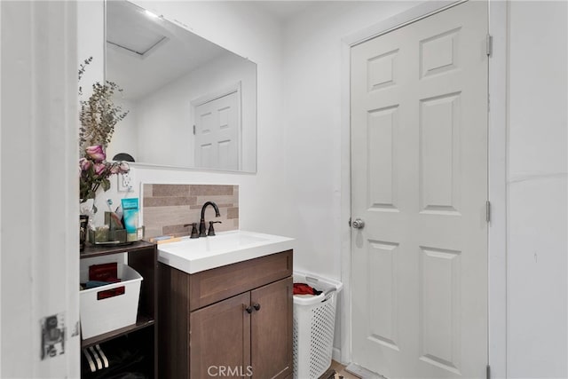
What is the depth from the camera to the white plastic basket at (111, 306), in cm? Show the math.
Edges: (117, 263), (117, 330)
Actual span across the view: about 24.8 cm
Span in pixels = 330 - 263 = 67 px
Focal length: about 280 px
Depth = focal length * actual span / span in pixels = 280 * 24.8 / 67 = 103.6 cm
